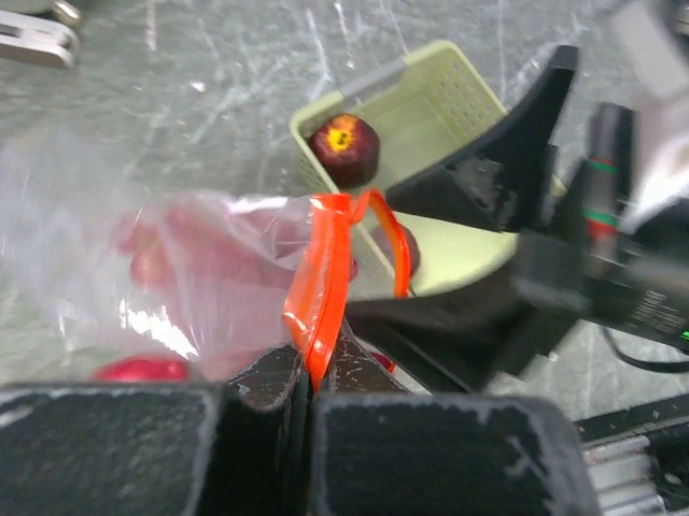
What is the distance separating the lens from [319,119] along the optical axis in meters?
0.41

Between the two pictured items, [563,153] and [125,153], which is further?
[563,153]

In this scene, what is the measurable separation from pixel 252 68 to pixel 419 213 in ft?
1.10

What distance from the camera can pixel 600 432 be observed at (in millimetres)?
473

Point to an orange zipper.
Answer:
(322, 283)

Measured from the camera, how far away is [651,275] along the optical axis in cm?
14.4

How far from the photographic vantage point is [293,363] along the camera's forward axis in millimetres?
91

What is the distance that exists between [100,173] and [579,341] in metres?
0.56

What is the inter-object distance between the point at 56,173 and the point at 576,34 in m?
0.68

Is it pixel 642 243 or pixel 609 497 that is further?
pixel 609 497

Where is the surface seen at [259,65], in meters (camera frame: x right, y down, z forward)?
(-0.097, -0.227, 0.486)

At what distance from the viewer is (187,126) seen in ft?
1.49

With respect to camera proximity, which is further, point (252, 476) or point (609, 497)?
point (609, 497)

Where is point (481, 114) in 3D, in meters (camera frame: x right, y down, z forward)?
(0.153, -0.162, 0.463)

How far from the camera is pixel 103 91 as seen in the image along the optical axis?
1.455ft

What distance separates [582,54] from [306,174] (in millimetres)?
454

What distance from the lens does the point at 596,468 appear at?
0.46m

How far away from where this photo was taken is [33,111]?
426 mm
